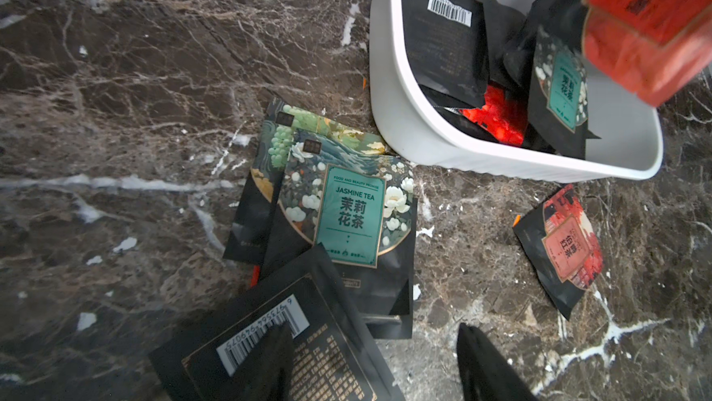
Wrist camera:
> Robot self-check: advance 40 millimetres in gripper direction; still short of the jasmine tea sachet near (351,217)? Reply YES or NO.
YES
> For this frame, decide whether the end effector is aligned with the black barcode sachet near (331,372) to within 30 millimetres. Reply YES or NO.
NO
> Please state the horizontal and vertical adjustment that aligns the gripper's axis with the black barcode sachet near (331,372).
left: 24 millimetres, down: 46 millimetres
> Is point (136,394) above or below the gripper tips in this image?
below
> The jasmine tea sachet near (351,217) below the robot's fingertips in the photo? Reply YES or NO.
NO
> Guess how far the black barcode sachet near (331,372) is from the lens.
approximately 130 millimetres
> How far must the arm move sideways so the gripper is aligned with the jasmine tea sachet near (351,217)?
left: 17 millimetres
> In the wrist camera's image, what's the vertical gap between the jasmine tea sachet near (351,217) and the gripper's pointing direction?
up: 4 millimetres
